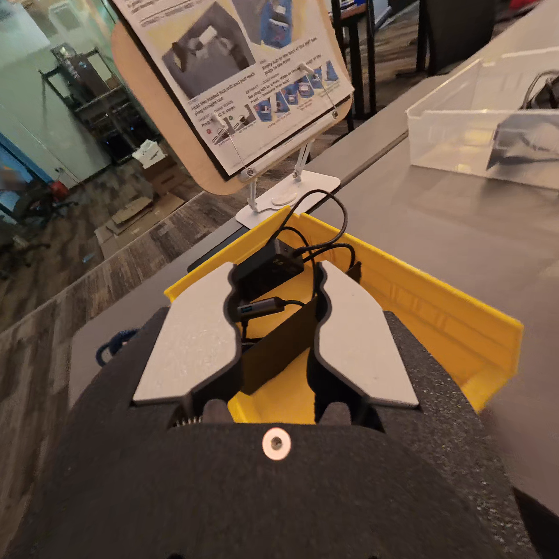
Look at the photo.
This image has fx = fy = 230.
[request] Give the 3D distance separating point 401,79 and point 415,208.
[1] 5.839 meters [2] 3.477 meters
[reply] [2] 3.477 meters
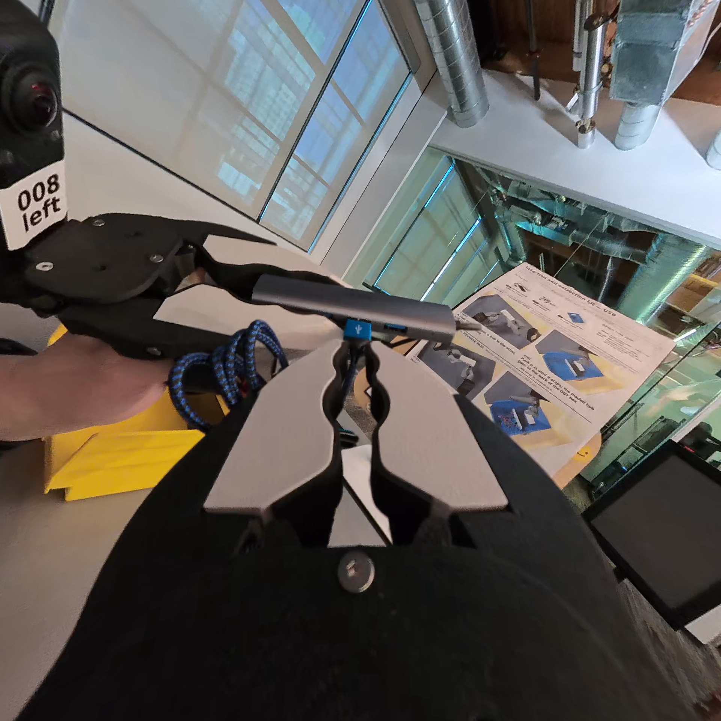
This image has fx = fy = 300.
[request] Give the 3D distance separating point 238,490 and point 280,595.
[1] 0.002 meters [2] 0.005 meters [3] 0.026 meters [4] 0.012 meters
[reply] [3] 0.026 meters
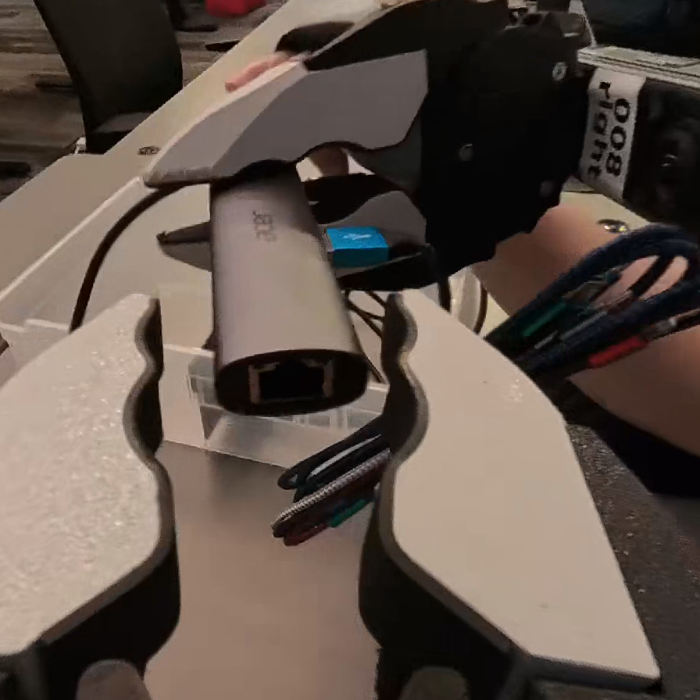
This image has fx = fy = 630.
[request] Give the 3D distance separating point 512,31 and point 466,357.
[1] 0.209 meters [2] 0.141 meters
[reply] [2] 0.141 meters
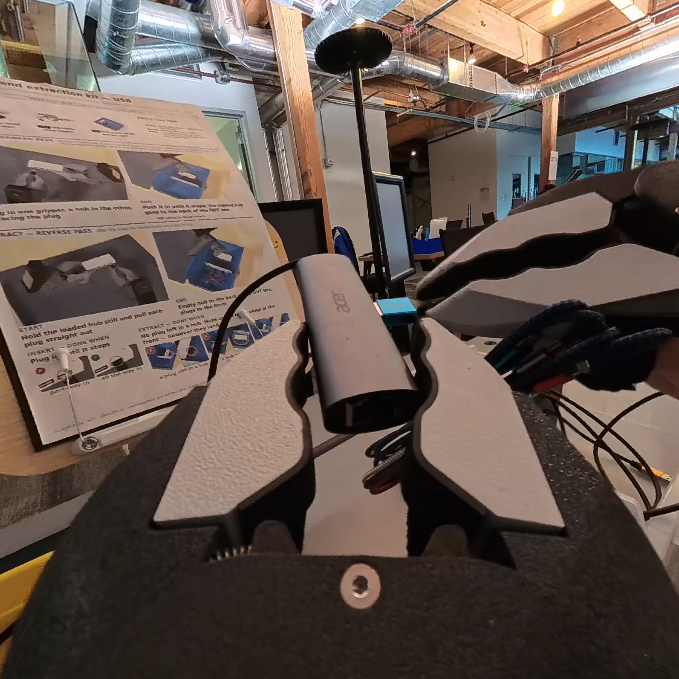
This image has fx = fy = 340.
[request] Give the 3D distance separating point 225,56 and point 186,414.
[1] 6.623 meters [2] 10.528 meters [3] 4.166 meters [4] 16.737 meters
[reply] [3] 4.166 meters
